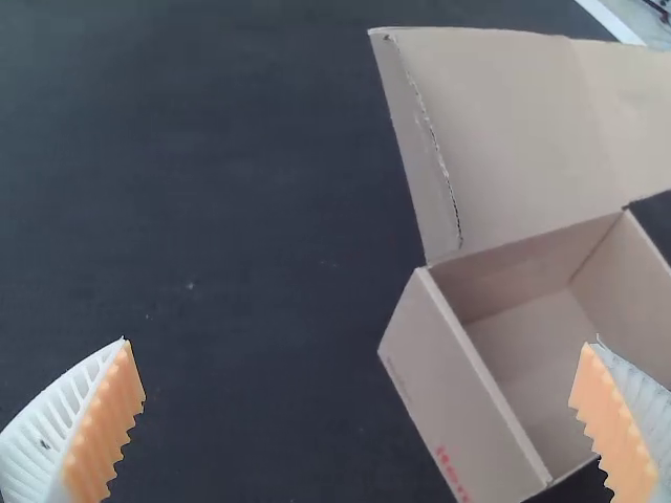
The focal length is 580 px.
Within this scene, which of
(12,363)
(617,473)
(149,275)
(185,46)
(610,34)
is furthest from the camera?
(610,34)

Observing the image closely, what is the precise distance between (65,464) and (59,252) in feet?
0.99

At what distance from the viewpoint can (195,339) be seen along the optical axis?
330 millimetres

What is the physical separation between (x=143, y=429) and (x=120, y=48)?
15.01 inches

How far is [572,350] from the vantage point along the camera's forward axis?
38.6cm

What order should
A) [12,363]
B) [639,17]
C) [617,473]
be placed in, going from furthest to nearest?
[639,17] → [12,363] → [617,473]

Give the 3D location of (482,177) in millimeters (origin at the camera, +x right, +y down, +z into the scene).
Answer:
(65, -45, 304)

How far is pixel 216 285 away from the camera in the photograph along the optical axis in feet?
1.17

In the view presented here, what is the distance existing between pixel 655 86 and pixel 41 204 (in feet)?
1.44

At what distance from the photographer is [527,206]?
0.32 m

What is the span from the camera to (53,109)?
1.374ft

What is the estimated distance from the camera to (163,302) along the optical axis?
0.34 meters

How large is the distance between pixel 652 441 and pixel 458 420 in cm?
19.6

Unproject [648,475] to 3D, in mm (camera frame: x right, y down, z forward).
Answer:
(52, 38, 85)

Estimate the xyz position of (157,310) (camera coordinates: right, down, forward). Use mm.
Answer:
(-125, 30, 335)

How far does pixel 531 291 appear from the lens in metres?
0.39

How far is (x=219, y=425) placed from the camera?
30.1 centimetres

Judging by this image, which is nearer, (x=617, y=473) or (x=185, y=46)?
(x=617, y=473)

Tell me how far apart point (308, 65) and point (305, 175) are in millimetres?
154

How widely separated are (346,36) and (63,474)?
56.6 centimetres

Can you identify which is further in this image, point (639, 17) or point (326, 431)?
point (639, 17)

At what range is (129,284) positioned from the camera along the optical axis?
340 millimetres

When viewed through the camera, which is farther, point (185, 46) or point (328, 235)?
point (185, 46)
